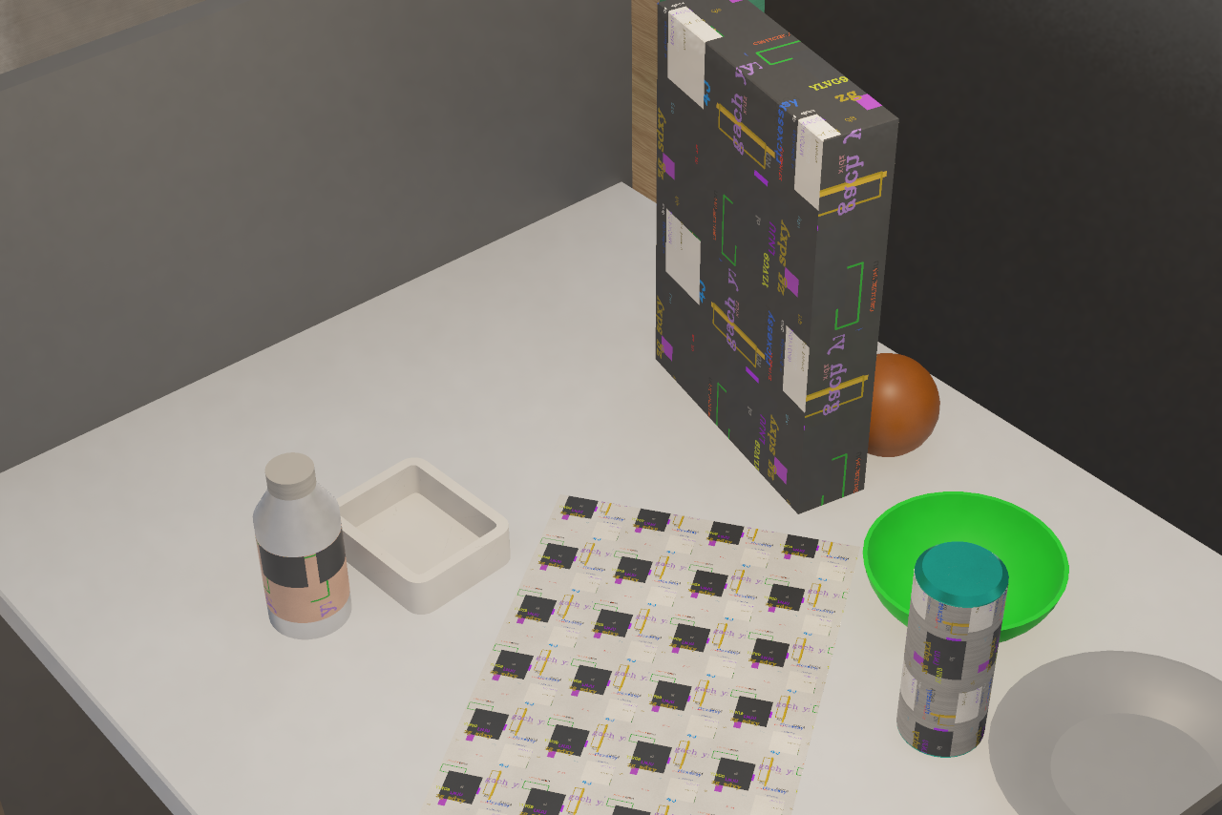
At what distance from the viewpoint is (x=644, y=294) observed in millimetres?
1558

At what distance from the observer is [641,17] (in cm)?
317.8

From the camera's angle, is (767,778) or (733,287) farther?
(733,287)

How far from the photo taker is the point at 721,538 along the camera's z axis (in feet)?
4.389

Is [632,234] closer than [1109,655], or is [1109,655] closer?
[1109,655]

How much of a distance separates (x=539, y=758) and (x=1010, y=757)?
0.914ft

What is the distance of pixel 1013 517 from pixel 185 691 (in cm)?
54.3

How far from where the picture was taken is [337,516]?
123.2 cm

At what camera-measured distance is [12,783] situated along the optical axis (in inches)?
61.19

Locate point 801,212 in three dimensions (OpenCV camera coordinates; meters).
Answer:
(0.117, -0.120, 1.219)

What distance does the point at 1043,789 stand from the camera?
3.793 feet

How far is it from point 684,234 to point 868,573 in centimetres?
28.1

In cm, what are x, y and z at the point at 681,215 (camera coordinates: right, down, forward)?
(4.9, -13.3, 137.4)

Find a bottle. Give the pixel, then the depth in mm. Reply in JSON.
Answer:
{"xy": [301, 551], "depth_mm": 1220}

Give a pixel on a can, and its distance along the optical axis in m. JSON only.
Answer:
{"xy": [951, 648], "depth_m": 1.124}

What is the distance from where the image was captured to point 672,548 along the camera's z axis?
1.331 meters

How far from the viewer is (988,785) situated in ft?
3.836

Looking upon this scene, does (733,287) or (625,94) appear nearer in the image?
(733,287)

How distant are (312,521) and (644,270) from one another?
1.507 feet
